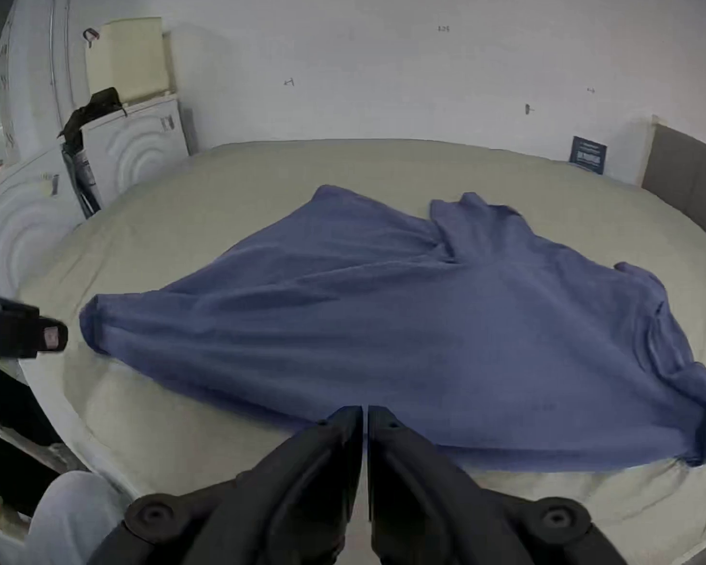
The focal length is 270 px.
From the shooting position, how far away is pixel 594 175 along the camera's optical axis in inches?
26.75

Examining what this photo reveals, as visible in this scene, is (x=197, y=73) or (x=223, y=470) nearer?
(x=223, y=470)

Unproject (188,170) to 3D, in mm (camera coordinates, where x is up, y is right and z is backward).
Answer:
(413, -606, -842)

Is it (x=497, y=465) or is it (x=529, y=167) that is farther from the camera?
(x=529, y=167)

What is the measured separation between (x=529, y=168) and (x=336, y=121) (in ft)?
2.548

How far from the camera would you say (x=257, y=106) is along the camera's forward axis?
1059 millimetres

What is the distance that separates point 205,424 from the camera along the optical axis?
177mm

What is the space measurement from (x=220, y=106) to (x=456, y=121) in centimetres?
111.5

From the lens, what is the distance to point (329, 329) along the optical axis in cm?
23.0

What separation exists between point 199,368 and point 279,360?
71mm

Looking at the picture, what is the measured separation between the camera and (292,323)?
235 millimetres

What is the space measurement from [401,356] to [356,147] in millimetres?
803

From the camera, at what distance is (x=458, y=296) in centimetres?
24.9

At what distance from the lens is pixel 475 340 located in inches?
8.34

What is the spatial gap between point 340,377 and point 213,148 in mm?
1397

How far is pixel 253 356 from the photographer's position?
20.8 centimetres

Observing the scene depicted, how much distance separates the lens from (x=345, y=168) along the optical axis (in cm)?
61.2

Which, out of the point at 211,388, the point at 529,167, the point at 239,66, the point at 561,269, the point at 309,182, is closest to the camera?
the point at 211,388

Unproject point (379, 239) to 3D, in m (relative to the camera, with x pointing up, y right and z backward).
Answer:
(0.053, 0.032, -0.334)

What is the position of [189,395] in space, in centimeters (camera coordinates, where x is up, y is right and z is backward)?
(-9.6, -14.1, -19.6)

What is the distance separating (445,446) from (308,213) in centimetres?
34.7

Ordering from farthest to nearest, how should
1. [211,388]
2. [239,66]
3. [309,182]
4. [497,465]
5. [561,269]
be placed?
[239,66] > [309,182] > [561,269] > [211,388] > [497,465]
